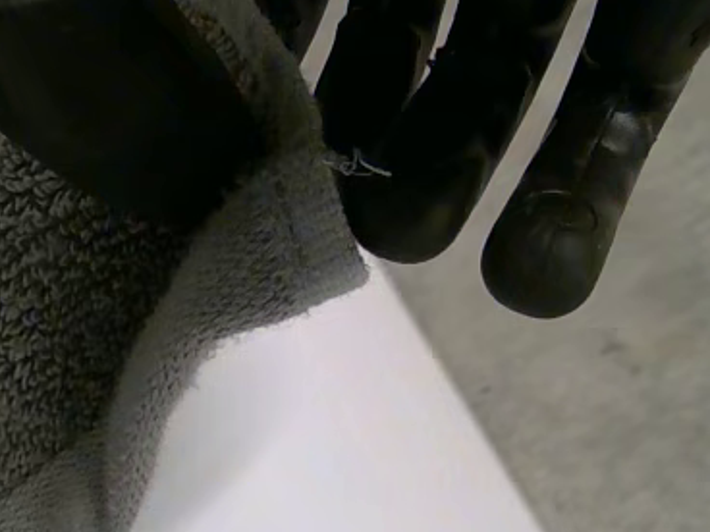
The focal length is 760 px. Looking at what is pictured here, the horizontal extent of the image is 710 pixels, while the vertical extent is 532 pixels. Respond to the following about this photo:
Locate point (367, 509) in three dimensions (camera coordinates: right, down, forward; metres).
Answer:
(0.006, 0.113, 0.347)

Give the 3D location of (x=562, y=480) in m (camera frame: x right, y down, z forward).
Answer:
(0.142, 0.149, 0.525)

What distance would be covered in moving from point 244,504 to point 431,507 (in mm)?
157

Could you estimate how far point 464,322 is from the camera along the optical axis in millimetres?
531

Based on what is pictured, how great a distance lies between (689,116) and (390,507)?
0.953 feet

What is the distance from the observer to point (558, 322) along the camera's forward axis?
20.06 inches

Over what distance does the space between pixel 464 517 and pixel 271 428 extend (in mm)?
170

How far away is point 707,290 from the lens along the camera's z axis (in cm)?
47.7

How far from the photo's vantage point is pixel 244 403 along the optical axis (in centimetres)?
31.0

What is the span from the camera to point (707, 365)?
48.4cm

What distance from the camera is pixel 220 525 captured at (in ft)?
0.847

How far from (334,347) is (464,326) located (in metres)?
0.149

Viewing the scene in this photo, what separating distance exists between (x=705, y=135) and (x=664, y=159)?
0.025 meters

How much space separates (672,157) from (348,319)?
21.8 centimetres

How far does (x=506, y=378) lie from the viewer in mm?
527

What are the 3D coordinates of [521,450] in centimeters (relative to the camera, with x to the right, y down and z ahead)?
(11.6, 12.9, 53.1)

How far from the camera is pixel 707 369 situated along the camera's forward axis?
48.4 centimetres

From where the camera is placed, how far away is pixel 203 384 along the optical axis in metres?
0.293
